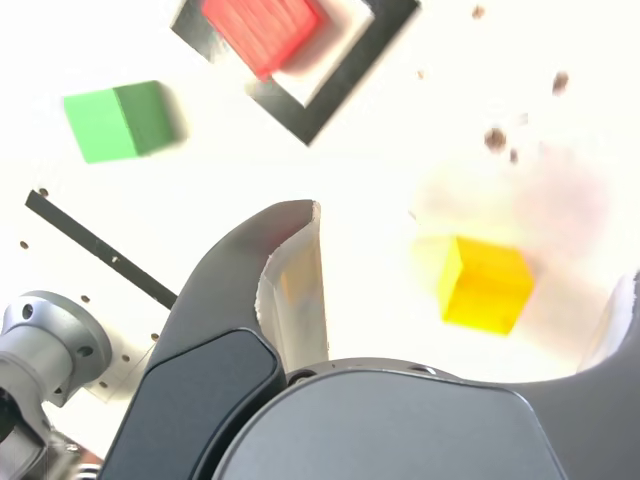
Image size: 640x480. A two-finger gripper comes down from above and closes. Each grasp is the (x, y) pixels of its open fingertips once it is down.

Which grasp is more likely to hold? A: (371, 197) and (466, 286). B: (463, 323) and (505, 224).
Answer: B

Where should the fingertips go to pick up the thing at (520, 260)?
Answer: [[427, 303], [537, 245]]

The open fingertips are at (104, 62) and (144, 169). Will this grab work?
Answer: Yes

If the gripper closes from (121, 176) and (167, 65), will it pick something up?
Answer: Yes

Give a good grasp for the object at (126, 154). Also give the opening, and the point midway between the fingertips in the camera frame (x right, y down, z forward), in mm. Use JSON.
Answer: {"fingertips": [[75, 63], [184, 171]], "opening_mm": 90, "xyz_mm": [-117, -77, 246]}

